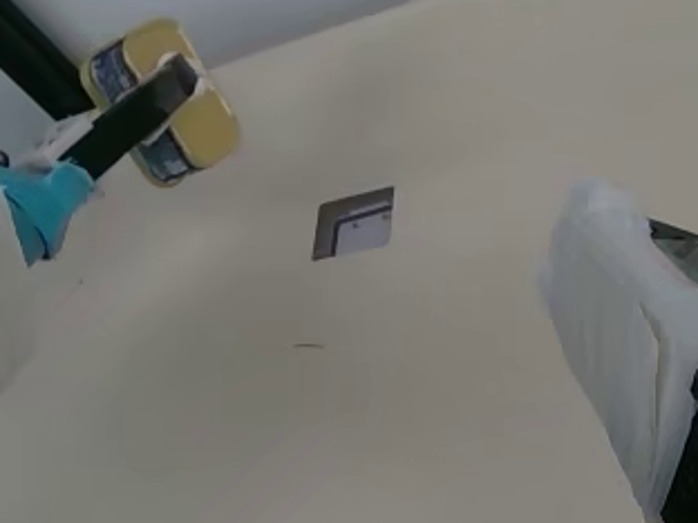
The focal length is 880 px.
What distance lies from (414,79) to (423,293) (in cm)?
19.7

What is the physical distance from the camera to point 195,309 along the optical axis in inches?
25.96

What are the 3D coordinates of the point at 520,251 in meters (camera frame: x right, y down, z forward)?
(0.106, -0.006, 0.547)

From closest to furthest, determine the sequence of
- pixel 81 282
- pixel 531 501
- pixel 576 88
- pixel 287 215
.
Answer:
pixel 531 501 → pixel 576 88 → pixel 287 215 → pixel 81 282

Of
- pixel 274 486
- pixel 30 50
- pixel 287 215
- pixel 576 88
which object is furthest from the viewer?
pixel 30 50

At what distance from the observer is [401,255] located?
0.591 meters

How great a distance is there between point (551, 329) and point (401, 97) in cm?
24.7

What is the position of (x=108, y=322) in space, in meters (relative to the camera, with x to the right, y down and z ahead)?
(-0.192, 0.049, 0.701)

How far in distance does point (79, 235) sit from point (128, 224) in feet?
0.192

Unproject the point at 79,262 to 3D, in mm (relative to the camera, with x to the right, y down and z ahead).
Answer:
(-235, 1, 762)

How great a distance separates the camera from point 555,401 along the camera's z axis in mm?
484

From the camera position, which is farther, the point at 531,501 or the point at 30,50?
the point at 30,50

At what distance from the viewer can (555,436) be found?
47.3cm

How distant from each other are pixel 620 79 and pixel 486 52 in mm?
113

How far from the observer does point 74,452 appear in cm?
64.1

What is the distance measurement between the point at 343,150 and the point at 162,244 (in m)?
0.171

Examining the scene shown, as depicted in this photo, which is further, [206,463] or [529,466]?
[206,463]

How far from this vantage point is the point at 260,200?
0.690 meters

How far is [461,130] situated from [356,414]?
0.218 metres

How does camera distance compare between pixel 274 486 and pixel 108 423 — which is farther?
pixel 108 423

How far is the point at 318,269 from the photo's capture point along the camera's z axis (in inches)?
24.43

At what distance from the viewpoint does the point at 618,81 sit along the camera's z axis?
0.578 metres

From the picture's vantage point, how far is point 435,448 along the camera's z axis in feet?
1.652
